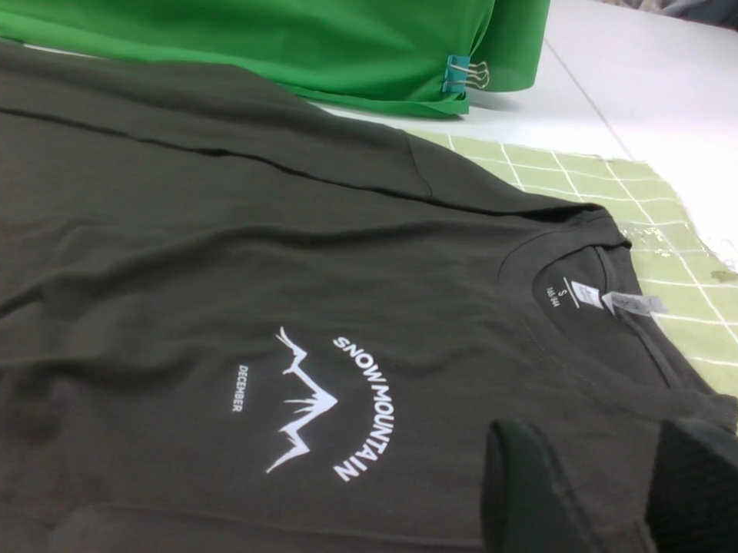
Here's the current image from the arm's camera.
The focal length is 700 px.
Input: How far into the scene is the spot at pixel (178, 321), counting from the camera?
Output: Roughly 34.3 cm
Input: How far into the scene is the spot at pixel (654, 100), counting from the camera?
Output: Roughly 78.9 cm
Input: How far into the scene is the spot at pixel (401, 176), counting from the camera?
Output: Roughly 52.3 cm
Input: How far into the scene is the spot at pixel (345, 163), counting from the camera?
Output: Roughly 52.5 cm
